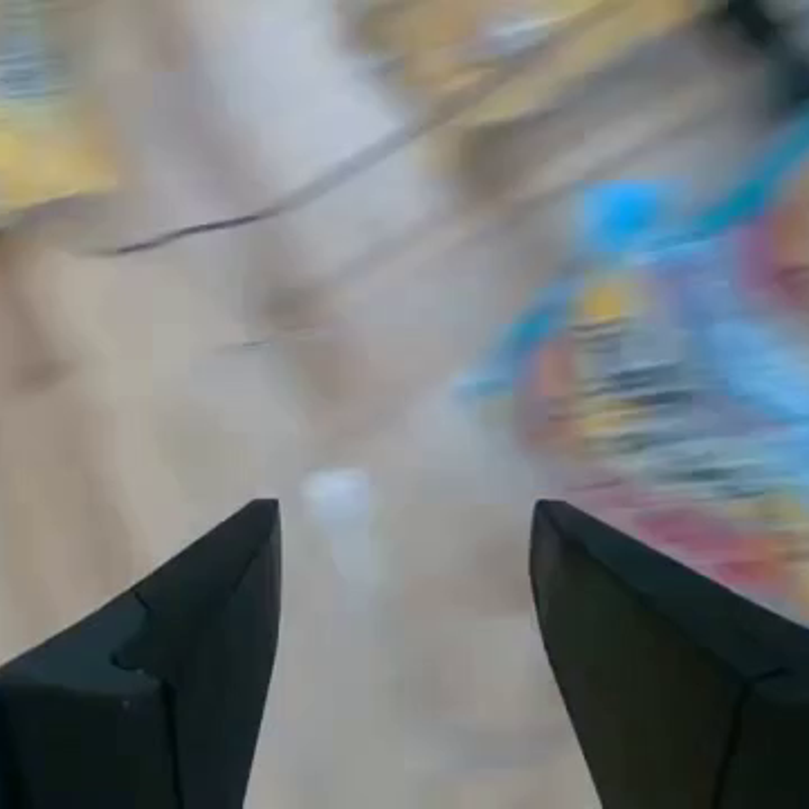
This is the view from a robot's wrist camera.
The blurred blue packet at (783,428) lies to the gripper's right.
Along the tool axis, the blurred blue packet at (783,428) sits beyond the tool tip by 8 cm.
